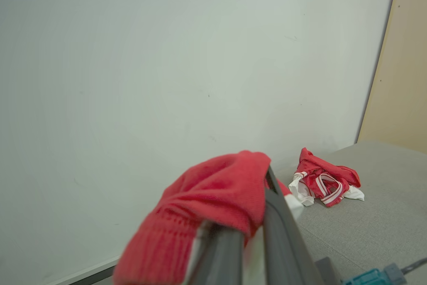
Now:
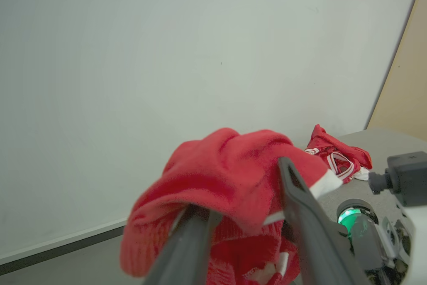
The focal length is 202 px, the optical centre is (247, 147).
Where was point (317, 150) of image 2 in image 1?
[305, 173]
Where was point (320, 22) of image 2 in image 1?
[300, 49]
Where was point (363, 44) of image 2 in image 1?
[344, 64]
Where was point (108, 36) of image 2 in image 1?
[100, 83]
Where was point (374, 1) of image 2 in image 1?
[349, 24]
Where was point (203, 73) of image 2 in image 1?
[192, 107]
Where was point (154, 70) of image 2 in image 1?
[145, 109]
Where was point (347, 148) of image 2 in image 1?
[334, 168]
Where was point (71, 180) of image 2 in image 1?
[69, 221]
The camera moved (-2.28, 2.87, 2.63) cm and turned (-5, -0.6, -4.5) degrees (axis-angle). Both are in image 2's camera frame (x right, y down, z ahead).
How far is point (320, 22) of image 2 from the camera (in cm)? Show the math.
Match in image 1: (300, 49)
Lens distortion: small
Corrected for the turn = (300, 49) rotated by (5, 0.6, 4.5) degrees = (313, 31)
Disparity in y = 31 − 22 = 9 px, too small to triangulate
Depth ≈ 87.5 cm
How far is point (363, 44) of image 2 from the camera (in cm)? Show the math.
Match in image 1: (344, 64)
Lens distortion: small
Corrected for the turn = (344, 64) rotated by (5, 0.6, 4.5) degrees = (358, 51)
Disparity in y = 51 − 44 = 7 px, too small to triangulate
Depth ≈ 113.3 cm
